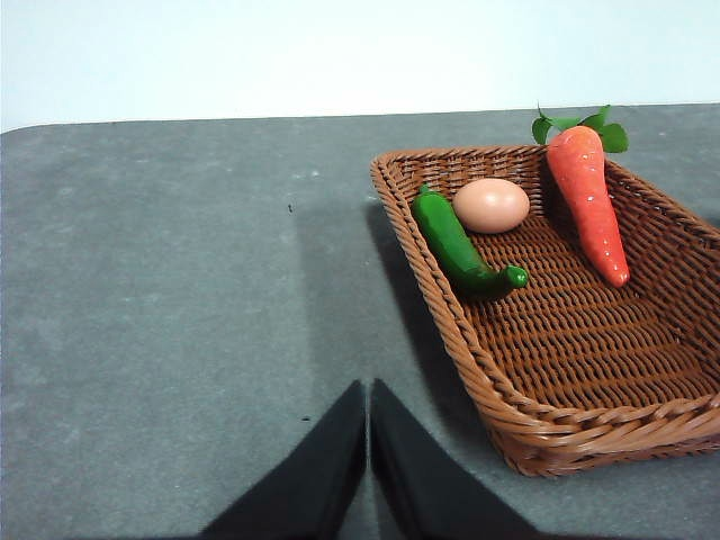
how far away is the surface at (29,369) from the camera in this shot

Somewhere near 292 mm.

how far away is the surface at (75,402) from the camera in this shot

Somewhere near 273 mm.

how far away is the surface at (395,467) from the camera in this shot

Somewhere near 83 mm.

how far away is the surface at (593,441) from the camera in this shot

Somewhere near 184 mm.

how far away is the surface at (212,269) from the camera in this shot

Somewhere near 382 mm.

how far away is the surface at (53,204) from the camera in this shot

Somewhere near 467 mm.

